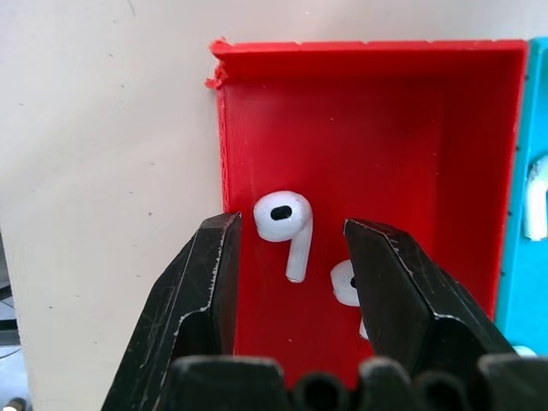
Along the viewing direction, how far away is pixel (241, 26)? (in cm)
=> Estimated at 10.2 centimeters.
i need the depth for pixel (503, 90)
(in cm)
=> 8.3 centimeters.
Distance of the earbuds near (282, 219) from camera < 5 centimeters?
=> No
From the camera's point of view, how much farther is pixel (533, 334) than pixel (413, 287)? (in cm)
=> About 5.3 centimeters further away.
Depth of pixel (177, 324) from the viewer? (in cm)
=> Pixel (177, 324) sits about 5.8 centimeters away.
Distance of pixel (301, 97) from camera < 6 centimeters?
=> No
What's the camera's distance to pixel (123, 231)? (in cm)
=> About 11.6 centimeters from the camera.
